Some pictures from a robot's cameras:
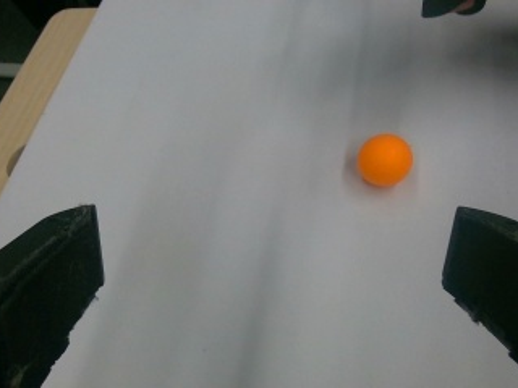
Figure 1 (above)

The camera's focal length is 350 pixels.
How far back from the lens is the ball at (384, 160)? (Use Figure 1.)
Approximately 25.8 cm

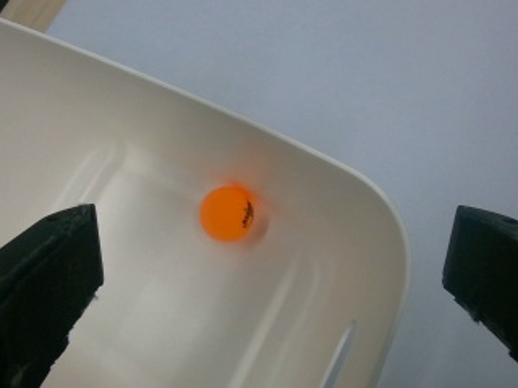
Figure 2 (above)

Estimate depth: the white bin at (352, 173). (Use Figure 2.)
Approximately 12.7 cm

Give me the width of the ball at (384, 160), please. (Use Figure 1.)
Approximately 4.1 cm

